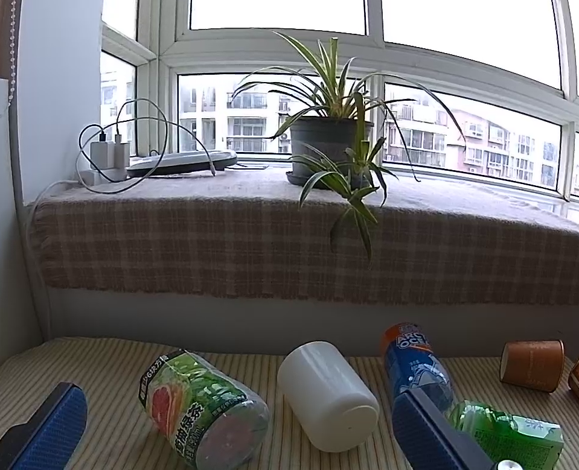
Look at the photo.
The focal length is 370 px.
**Question:** Find a green-labelled bottle. Give the pixel, then the depth in cm.
**Answer:** 205,412, 23.9 centimeters

**Question:** Point to a blue bottle.
**Answer:** 416,370

